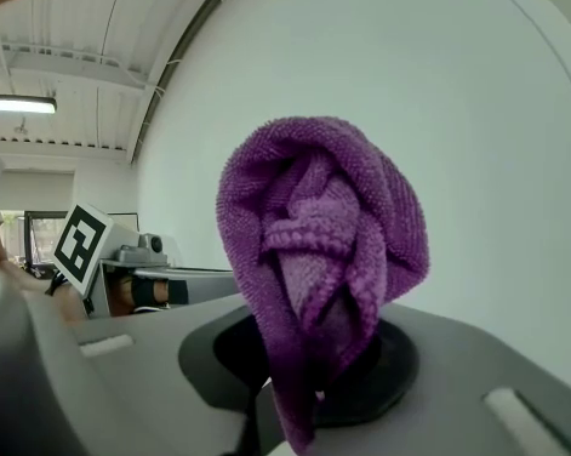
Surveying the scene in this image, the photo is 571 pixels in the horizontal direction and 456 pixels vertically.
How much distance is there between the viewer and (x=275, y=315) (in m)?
0.07

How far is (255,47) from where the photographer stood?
1.431 ft

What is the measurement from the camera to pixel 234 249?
0.07m

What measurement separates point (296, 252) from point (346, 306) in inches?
1.07

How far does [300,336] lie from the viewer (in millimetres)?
70

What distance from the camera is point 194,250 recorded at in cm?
84.7

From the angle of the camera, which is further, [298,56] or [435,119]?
[298,56]

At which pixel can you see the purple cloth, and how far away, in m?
(321, 240), 0.057 m

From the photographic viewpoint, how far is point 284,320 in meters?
0.07

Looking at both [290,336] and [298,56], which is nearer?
[290,336]

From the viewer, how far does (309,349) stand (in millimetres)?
70

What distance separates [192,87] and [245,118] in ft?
2.17

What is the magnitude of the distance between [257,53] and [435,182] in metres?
0.63

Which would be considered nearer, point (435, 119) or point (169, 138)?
point (435, 119)

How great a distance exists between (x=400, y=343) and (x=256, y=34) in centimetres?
81.1

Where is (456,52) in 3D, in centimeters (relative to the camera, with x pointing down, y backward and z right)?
(-26.6, -12.9, 26.2)

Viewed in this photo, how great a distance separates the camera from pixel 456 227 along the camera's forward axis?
0.646 ft

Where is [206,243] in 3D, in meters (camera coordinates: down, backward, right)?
(0.068, -0.752, -0.327)
